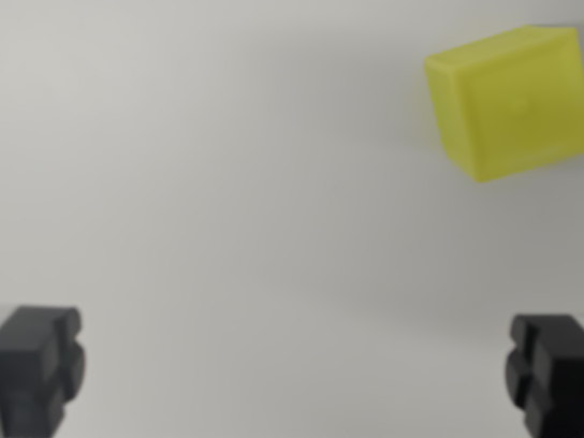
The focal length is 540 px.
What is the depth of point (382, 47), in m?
0.281
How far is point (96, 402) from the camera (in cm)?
34.0
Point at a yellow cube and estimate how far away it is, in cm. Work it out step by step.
Pixel: (508, 91)
Edge pixels: (496, 36), (532, 168)
Size in pixels = √((532 − 496)² + (168 − 36)²) = 137 px
Physical size ≈ 6.6 cm
Depth = focal length × physical size ÷ size in pixels = 540 × 6.6 ÷ 137 = 26.0 cm
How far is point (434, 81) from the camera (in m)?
0.268
